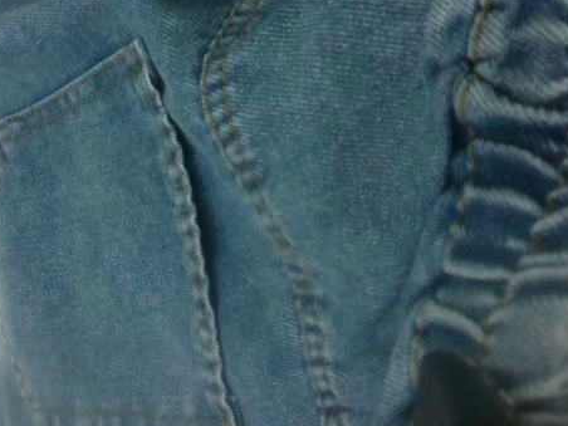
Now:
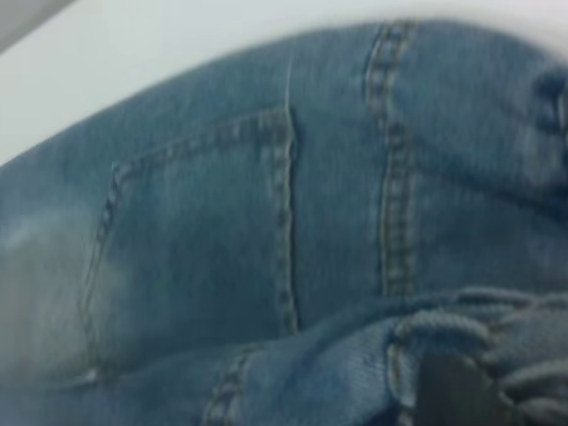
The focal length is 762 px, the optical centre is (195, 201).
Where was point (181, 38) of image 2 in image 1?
out of view
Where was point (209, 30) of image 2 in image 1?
out of view
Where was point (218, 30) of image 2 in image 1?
out of view
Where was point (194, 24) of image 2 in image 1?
out of view
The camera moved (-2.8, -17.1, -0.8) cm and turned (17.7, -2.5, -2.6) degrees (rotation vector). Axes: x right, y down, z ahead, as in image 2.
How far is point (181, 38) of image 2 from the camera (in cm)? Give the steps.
Same point in image 1: out of view, so can't triangulate
Depth ≈ 35.3 cm
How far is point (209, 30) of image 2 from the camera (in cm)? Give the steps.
Same point in image 1: out of view, so can't triangulate
Depth ≈ 33.8 cm
